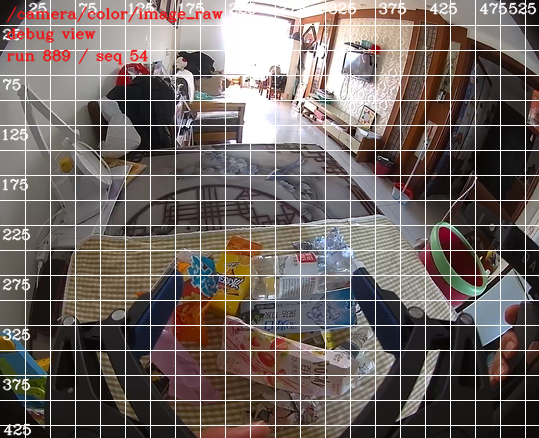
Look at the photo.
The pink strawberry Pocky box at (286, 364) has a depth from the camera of 0.17 m.
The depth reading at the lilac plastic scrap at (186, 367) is 0.16 m.
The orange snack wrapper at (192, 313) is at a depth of 0.21 m.
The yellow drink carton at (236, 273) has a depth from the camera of 0.29 m.
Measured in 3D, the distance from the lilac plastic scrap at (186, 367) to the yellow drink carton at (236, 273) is 0.16 m.
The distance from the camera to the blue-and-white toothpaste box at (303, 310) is 0.23 m.
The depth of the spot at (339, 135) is 2.78 m.
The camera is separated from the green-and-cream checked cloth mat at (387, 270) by 0.37 m.
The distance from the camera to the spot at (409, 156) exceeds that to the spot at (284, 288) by 1.77 m.
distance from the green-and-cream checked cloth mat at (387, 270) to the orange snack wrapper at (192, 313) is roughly 0.38 m
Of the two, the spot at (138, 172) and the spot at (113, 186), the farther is the spot at (138, 172).
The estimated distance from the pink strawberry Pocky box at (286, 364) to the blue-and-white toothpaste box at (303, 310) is 0.07 m.
